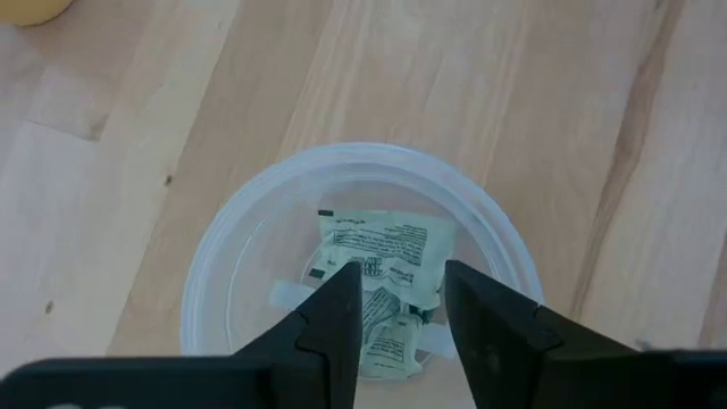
Input: distance gripper fingertips→the packets at (381, 267) (centimeters)?
Output: Close to 2.6 cm.
